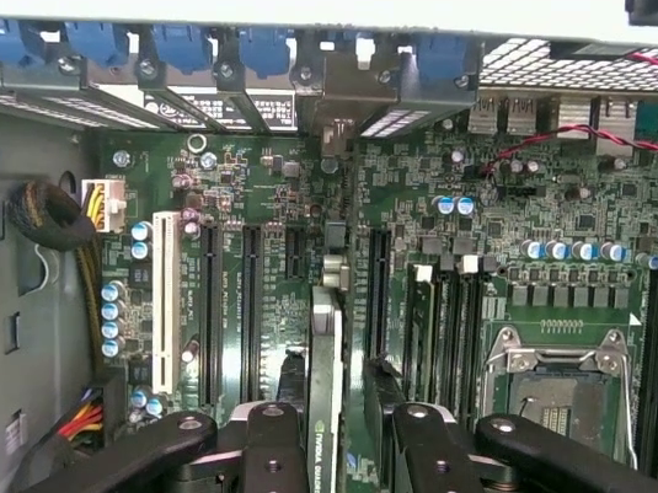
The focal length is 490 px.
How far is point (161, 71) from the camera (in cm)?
12.4
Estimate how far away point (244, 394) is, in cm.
24.1
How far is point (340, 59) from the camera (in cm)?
12.5
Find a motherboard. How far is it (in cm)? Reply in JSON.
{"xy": [477, 266], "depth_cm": 22.8}
